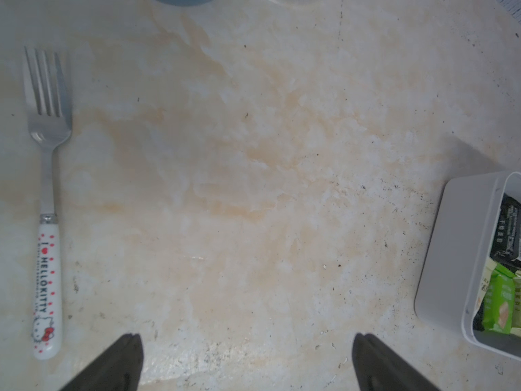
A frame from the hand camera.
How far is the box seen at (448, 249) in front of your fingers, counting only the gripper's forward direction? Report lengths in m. Approximately 0.161 m.
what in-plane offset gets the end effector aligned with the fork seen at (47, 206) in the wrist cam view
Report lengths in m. 0.124 m to the left and 0.018 m up.
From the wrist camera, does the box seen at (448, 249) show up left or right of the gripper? Right.
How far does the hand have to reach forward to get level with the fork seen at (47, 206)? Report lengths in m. Approximately 0.072 m.
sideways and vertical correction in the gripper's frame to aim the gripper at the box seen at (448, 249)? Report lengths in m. 0.256 m to the right and 0.082 m down.
